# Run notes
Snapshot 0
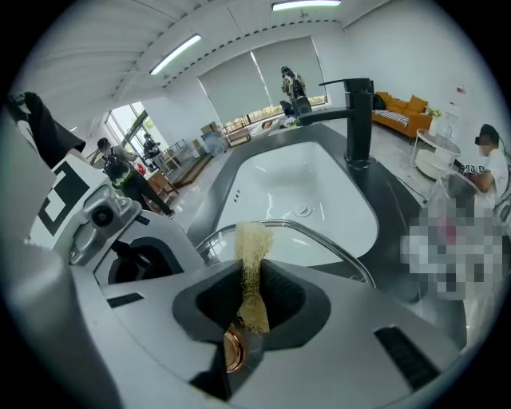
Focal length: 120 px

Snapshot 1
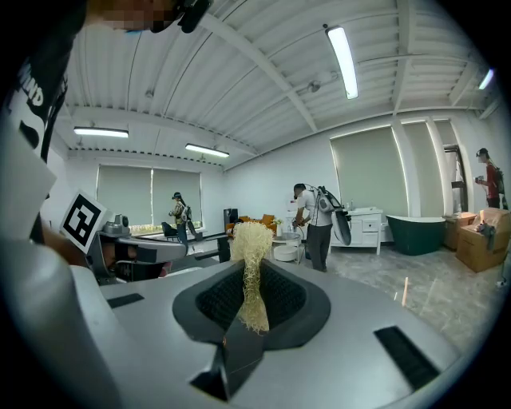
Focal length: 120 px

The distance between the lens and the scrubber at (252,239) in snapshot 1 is 0.10 m.
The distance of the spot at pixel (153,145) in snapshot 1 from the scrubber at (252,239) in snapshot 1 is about 3.93 m.
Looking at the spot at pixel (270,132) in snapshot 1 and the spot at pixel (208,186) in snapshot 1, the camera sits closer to the spot at pixel (270,132) in snapshot 1.
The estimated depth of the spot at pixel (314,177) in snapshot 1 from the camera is 2.73 m.
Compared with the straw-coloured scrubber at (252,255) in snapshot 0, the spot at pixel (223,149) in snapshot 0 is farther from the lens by 3.54 m.
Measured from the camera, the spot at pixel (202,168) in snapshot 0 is 3.26 m away.
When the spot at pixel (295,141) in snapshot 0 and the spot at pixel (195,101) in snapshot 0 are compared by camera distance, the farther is the spot at pixel (195,101) in snapshot 0.
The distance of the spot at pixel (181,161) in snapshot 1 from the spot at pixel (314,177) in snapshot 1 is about 4.19 m.
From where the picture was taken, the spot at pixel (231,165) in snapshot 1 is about 4.49 m away.
